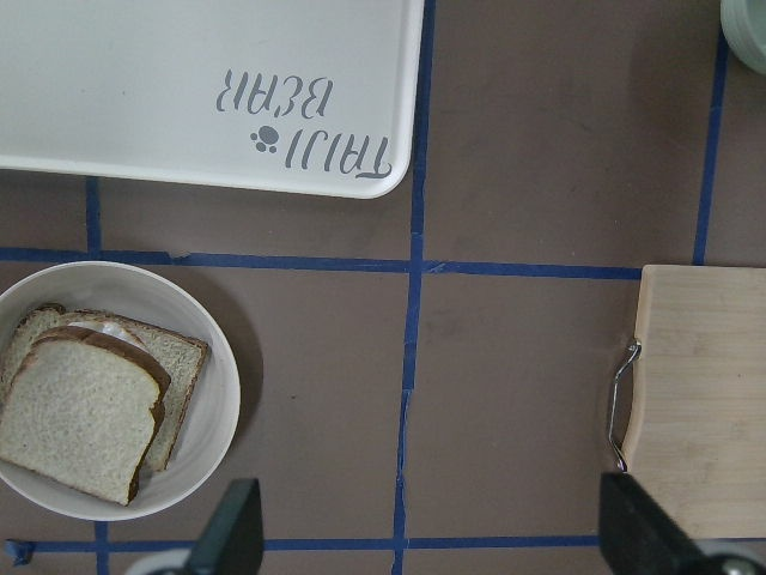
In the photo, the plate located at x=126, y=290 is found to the left of the gripper.
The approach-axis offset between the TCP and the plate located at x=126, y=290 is 26.1 centimeters.
